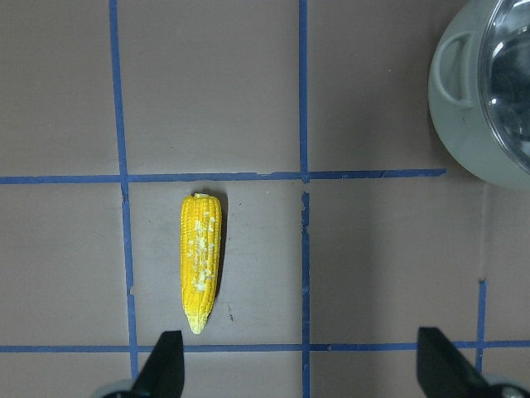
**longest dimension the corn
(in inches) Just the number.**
7

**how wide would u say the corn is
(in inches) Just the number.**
2

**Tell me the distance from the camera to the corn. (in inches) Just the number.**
19

